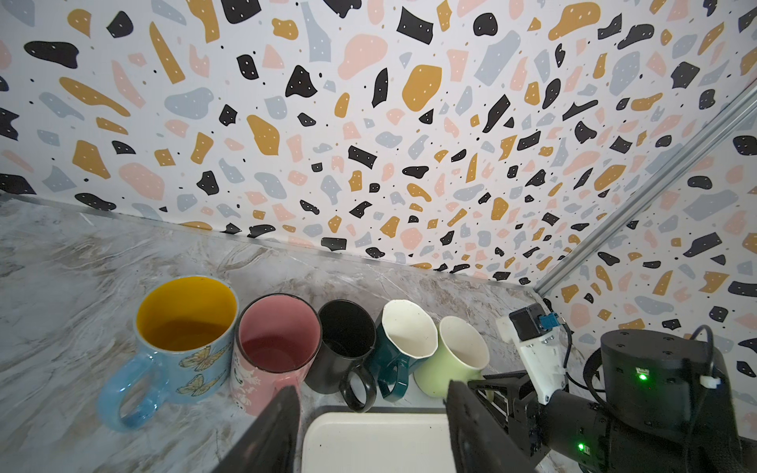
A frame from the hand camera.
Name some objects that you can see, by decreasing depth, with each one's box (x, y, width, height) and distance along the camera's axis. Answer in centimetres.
1. light green mug: [414, 316, 76, 82]; 42.0 cm
2. blue mug: [368, 300, 70, 102]; 39.7 cm
3. black mug: [305, 300, 72, 112]; 38.8 cm
4. pink mug: [231, 294, 91, 122]; 34.7 cm
5. white tray: [301, 412, 154, 61]; 33.0 cm
6. blue mug: [97, 276, 141, 155]; 30.2 cm

